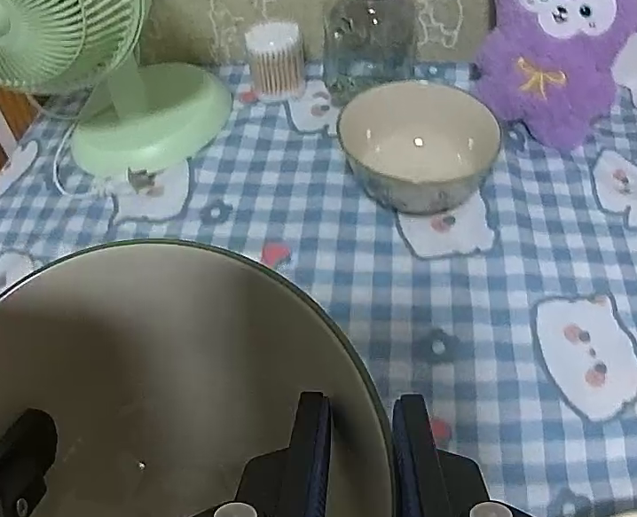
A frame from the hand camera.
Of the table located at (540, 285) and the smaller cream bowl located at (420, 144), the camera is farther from the smaller cream bowl.
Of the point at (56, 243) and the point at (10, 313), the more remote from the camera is the point at (56, 243).
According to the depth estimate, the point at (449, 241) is seventeen inches from the camera.
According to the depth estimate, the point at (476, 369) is fourteen inches from the camera.
